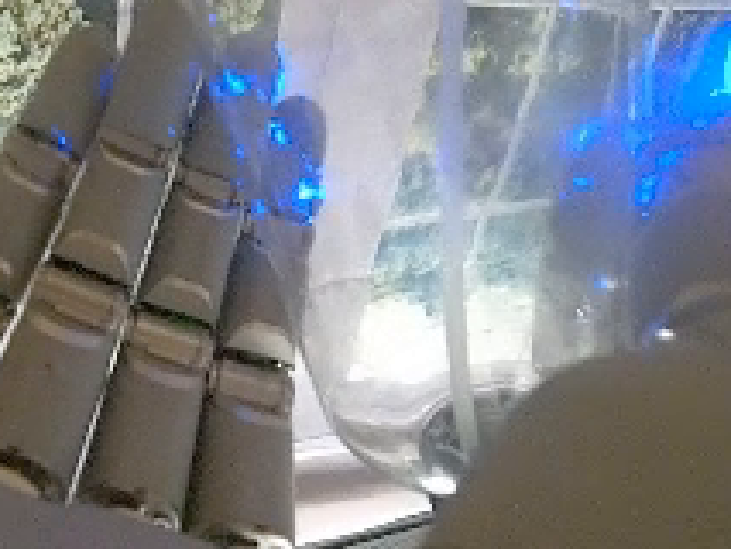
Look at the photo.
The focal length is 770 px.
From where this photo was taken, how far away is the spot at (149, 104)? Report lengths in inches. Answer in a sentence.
Looking through the camera, the spot at (149, 104) is about 4.9in away.
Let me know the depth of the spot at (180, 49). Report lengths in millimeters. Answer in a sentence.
From the viewpoint of this photo, the spot at (180, 49) is 129mm away.
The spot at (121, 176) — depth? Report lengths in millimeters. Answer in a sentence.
Seen from the camera, the spot at (121, 176) lies at a depth of 118mm.
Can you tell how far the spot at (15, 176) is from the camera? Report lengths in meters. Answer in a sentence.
From the lens, the spot at (15, 176) is about 0.112m away.
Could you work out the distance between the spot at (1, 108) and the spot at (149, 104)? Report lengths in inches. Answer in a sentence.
Measured point to point, the spot at (1, 108) and the spot at (149, 104) are 17.8in apart.
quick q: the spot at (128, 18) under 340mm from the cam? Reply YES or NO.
NO
